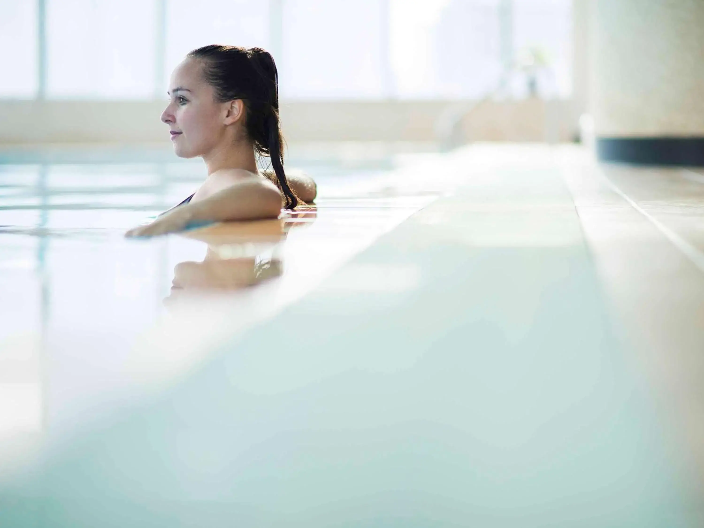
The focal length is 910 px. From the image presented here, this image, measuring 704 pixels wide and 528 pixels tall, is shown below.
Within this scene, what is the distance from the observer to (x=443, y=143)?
941cm

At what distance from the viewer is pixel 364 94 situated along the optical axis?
611 inches

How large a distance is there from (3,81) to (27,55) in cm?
61

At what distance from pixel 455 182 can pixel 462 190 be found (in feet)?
1.89

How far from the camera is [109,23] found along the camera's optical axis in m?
15.0

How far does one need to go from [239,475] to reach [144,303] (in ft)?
2.08

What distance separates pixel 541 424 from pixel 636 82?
5.64m

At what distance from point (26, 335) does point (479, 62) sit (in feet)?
47.3

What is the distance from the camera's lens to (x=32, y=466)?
0.62 metres

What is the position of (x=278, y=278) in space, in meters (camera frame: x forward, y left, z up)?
(1.40, 0.11, -0.02)

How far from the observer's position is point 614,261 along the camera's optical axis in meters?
1.62

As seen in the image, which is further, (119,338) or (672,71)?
(672,71)

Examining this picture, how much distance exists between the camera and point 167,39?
15133 millimetres

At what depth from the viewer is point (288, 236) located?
2.04 meters

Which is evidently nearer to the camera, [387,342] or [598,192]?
[387,342]

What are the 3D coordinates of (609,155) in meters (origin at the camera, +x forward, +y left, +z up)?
(6.45, -1.83, 0.77)

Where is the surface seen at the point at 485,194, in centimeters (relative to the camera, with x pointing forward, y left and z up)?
(358, -53, 27)

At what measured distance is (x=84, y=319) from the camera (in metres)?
1.11

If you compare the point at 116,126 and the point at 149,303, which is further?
the point at 116,126

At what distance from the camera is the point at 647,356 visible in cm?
90

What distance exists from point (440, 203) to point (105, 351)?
2.29 metres

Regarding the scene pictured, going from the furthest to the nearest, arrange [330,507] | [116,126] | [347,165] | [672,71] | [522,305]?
[116,126], [347,165], [672,71], [522,305], [330,507]

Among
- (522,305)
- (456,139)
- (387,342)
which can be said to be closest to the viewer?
(387,342)
